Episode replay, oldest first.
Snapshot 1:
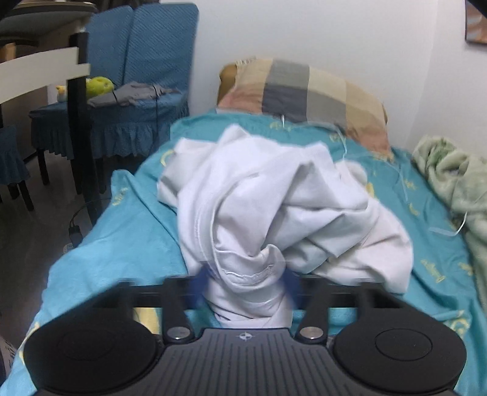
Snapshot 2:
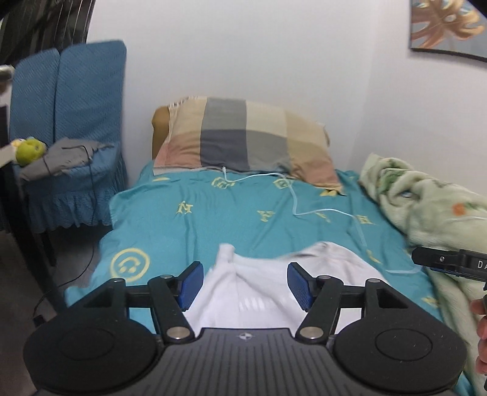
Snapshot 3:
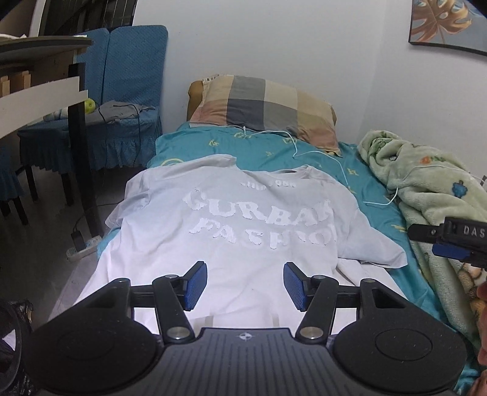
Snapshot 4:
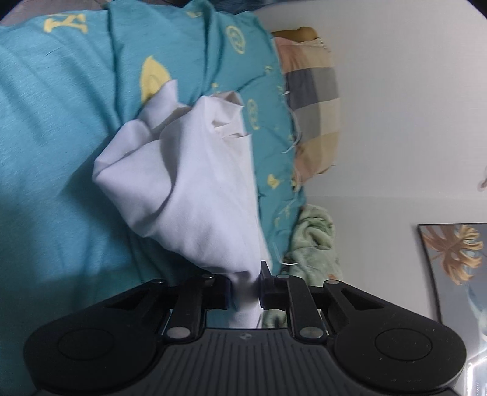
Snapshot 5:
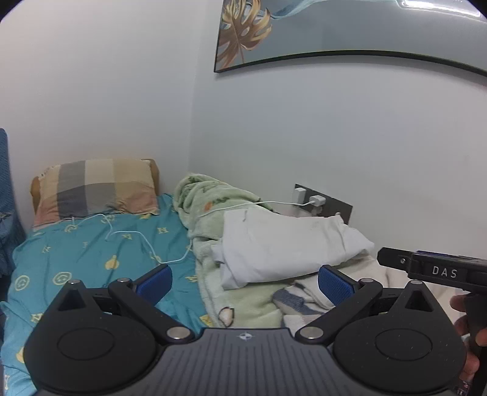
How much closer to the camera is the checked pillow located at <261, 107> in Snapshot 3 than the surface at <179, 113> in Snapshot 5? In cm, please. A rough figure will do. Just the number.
48
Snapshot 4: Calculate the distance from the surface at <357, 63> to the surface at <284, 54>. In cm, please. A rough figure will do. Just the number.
49
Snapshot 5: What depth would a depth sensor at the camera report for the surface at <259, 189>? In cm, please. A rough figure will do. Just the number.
109
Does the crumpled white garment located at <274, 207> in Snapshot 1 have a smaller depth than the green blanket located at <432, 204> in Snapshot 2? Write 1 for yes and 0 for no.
1
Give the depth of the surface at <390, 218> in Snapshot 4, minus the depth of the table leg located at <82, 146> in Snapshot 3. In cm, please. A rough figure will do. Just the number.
66
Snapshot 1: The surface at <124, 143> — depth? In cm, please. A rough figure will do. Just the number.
77
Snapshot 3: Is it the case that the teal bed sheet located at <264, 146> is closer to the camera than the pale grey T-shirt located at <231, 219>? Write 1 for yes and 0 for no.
0
